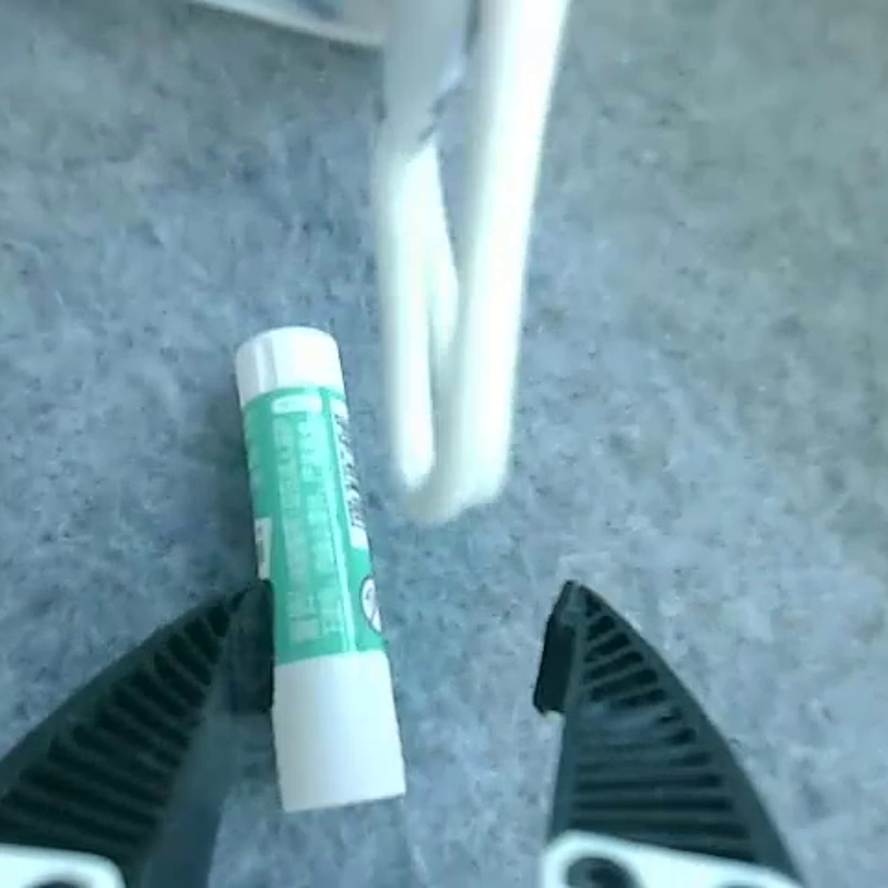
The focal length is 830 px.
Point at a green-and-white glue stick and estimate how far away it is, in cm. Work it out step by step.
Position in the image: (315, 557)
Edge pixels: (291, 329), (344, 805)
Size in the image = √((344 − 291)² + (805 − 329)²) = 479 px
Physical size ≈ 8.1 cm
Depth = focal length × physical size ÷ size in the image = 830 × 8.1 ÷ 479 = 14.0 cm
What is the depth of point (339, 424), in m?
0.15
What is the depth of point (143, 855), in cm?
7.8
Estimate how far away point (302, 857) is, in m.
0.14
